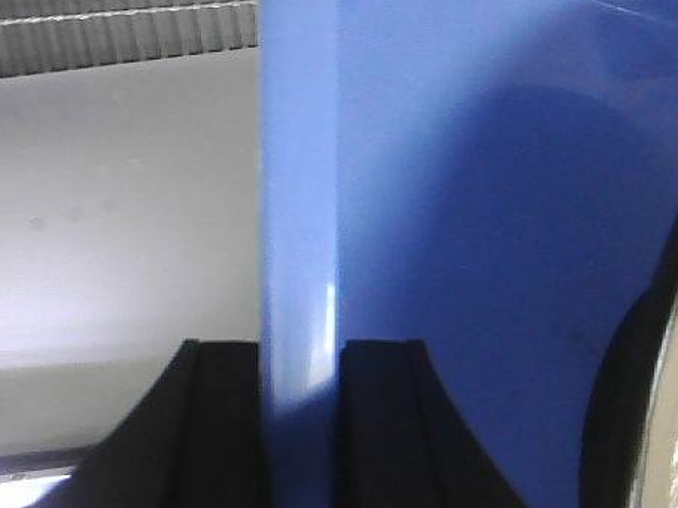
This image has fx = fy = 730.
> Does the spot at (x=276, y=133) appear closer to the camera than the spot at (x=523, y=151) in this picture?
yes
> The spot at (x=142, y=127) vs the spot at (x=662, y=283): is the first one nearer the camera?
no
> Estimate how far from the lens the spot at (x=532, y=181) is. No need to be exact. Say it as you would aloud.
one hundred ninety-one millimetres
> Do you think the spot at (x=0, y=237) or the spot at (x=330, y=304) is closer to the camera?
the spot at (x=330, y=304)
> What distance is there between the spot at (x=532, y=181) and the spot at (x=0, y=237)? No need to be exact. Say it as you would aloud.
nine hundred fifty-four millimetres
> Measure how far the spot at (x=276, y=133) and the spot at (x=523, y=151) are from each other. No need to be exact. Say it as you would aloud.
one hundred six millimetres
